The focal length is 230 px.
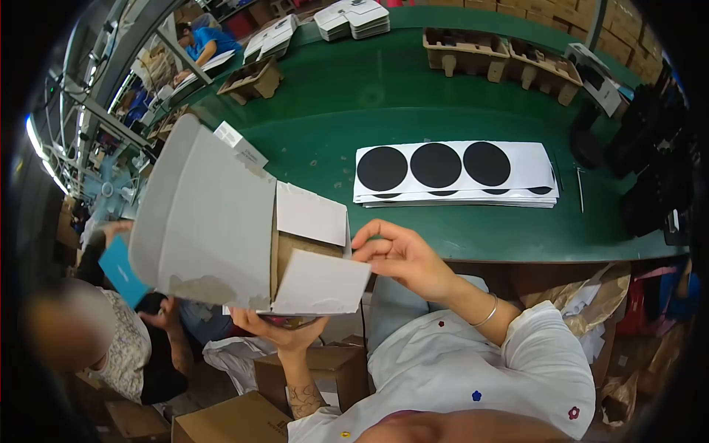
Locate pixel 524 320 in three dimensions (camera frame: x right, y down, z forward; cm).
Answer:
(23.3, 14.2, 24.0)

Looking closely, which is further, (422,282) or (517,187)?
(517,187)

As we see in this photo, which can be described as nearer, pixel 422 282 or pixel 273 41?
pixel 422 282

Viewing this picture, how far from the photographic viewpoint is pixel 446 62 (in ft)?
1.478

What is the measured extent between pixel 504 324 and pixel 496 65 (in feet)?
1.953

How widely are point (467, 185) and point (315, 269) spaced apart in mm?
300

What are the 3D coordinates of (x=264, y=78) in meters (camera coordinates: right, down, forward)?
(-0.315, -0.462, 0.572)

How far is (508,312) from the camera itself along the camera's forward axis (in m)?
0.266

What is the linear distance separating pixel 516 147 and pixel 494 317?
31.9cm

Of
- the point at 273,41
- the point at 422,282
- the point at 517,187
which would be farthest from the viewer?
the point at 273,41

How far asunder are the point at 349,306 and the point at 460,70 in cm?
63.8

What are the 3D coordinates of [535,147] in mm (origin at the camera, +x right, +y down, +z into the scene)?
(355, -153, 346)

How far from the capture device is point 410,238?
0.236 metres

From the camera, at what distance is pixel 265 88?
1.958 ft

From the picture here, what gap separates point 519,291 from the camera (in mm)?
748

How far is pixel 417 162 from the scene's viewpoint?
1.307 ft

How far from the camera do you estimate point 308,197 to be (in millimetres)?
265

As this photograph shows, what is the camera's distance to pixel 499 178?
13.81 inches

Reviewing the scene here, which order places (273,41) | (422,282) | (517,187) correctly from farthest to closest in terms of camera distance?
(273,41) > (517,187) > (422,282)

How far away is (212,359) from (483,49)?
4.182ft

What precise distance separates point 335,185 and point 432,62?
426mm

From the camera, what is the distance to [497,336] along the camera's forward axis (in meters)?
0.274
